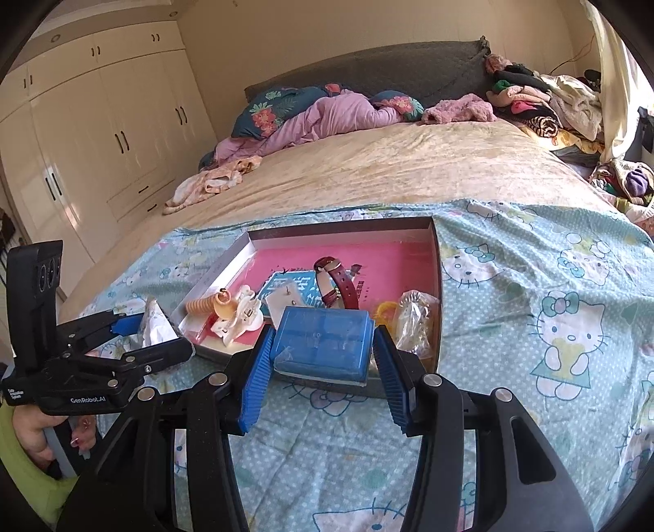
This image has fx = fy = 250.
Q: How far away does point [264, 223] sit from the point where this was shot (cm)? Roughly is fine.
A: 51 centimetres
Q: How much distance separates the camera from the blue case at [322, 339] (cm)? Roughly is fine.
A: 10 centimetres
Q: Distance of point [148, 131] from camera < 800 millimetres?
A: no
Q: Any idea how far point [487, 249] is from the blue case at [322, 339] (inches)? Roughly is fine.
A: 11 inches
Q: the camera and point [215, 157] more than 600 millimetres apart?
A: yes
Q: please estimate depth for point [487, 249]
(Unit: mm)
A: 272 millimetres
